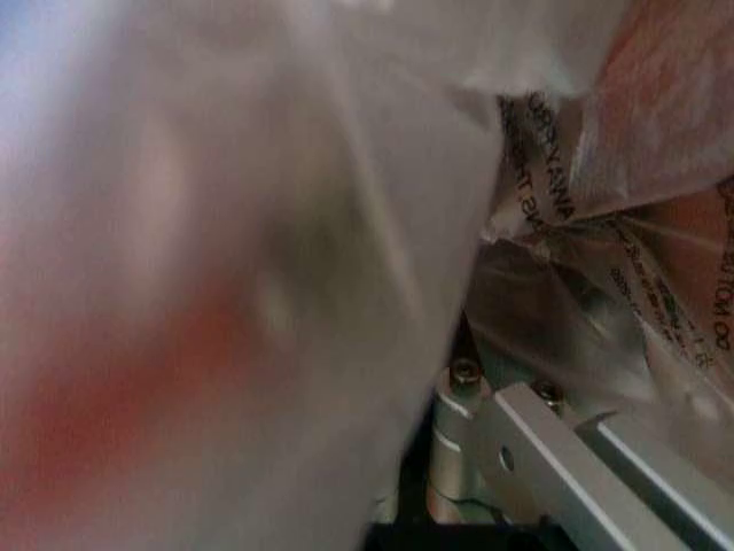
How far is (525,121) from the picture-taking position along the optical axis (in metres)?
0.125

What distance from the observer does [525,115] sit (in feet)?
0.410
